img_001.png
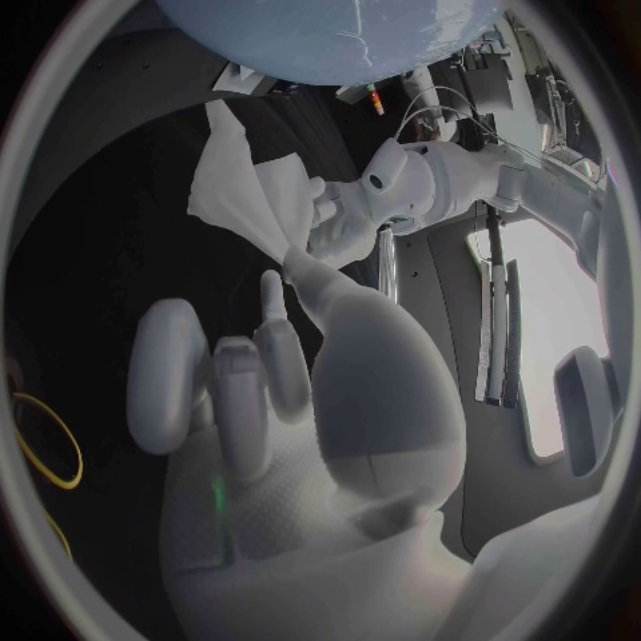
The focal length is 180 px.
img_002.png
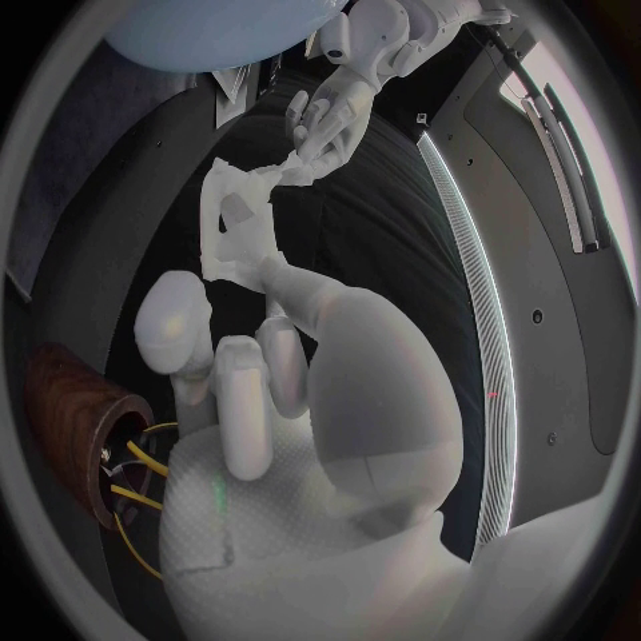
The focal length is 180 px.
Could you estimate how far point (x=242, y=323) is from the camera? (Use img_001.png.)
about 582 mm
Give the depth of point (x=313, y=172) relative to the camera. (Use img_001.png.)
about 1122 mm
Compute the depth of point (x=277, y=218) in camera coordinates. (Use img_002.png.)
about 639 mm
